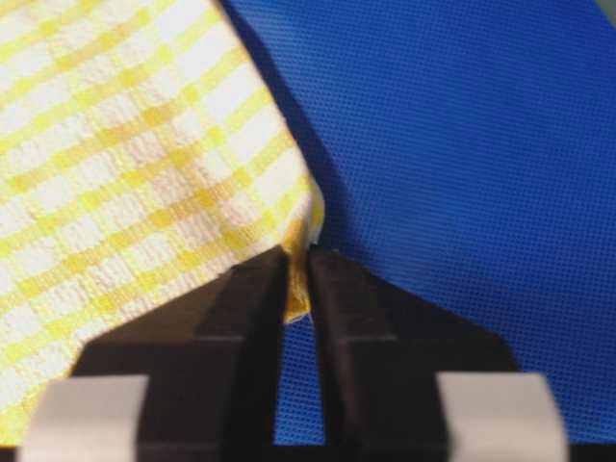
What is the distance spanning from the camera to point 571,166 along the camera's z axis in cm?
17.9

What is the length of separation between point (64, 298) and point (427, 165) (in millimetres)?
110

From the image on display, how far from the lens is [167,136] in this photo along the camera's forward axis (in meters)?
0.185

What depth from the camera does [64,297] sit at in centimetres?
17.7

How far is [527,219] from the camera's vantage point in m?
0.178

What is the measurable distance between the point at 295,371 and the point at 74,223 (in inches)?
2.99

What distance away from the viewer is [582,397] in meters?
0.171

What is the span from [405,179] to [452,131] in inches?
0.78

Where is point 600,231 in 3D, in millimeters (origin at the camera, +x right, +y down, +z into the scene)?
(84, -2, 177)

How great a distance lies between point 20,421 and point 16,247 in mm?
48

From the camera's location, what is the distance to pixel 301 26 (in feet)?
0.610

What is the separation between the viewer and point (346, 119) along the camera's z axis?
0.598 feet

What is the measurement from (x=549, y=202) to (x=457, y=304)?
0.039 metres

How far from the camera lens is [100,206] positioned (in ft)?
0.592

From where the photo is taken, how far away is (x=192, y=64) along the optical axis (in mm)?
186

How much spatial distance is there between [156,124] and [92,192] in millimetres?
27

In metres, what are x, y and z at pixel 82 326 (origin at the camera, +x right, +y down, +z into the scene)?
(-0.062, 0.024, 0.176)

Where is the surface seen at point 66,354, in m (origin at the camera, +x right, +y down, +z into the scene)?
(-0.066, 0.032, 0.175)
